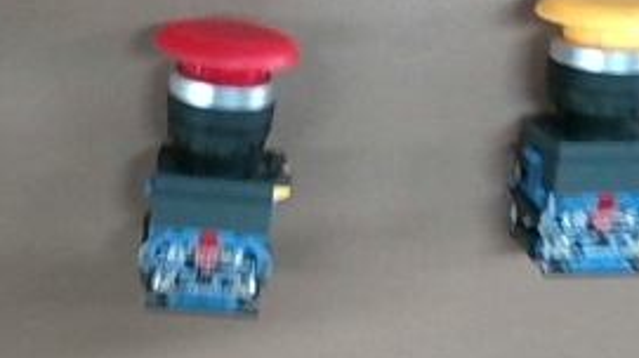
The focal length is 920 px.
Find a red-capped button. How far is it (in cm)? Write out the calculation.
Pixel: (220, 50)
Opposite edges: (163, 52), (298, 52)
Span in pixels = 298 - 163 = 135 px
Actual span: about 3.5 cm
Depth = focal length * actual span / span in pixels = 920 * 3.5 / 135 = 23.9 cm
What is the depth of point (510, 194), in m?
0.274
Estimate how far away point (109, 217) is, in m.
0.271
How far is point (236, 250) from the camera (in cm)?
24.7
